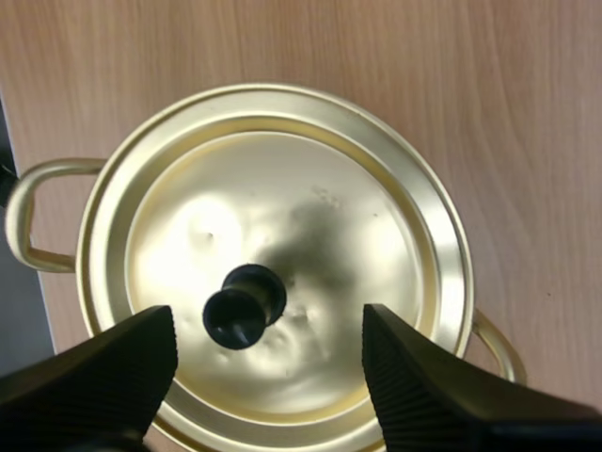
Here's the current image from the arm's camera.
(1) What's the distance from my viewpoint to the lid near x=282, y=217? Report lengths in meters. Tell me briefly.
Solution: 0.151 m, roughly.
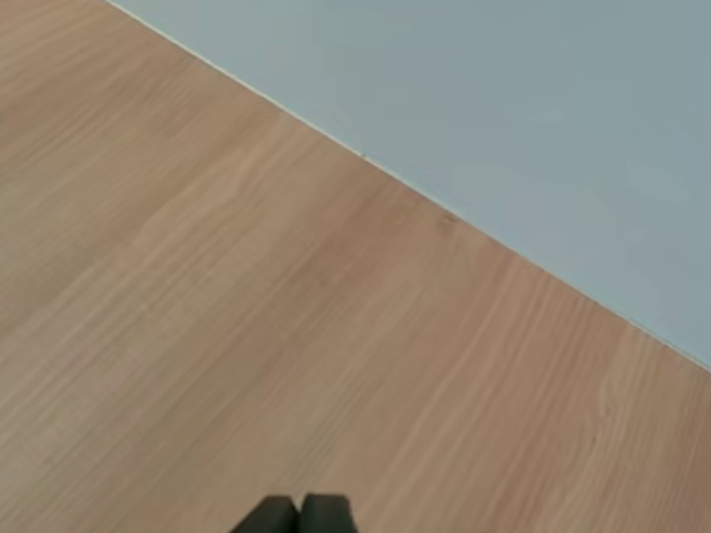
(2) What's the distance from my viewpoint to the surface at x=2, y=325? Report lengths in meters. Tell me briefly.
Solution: 0.364 m, roughly.
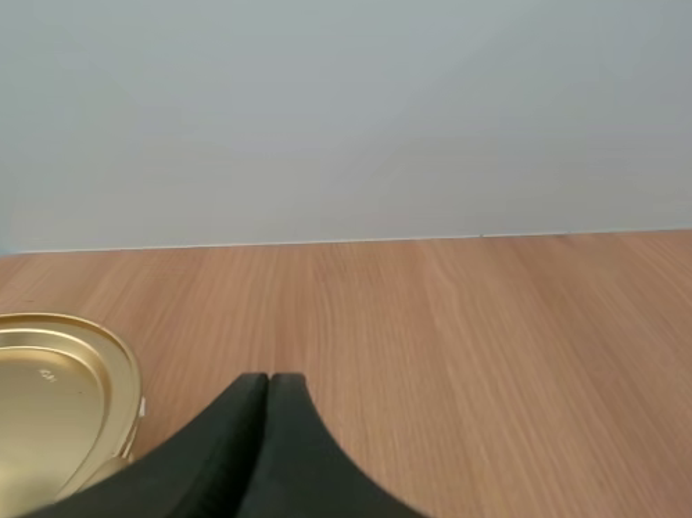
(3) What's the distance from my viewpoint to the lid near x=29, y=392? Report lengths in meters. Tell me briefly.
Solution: 0.239 m, roughly.
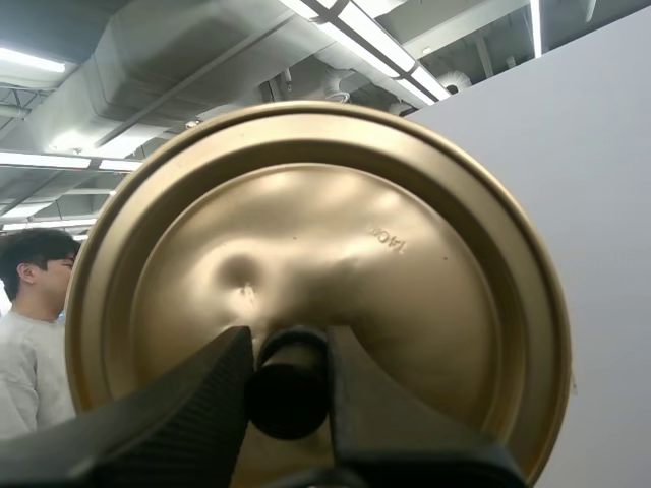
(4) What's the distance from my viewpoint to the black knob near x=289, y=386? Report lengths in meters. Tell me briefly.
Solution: 0.111 m, roughly.
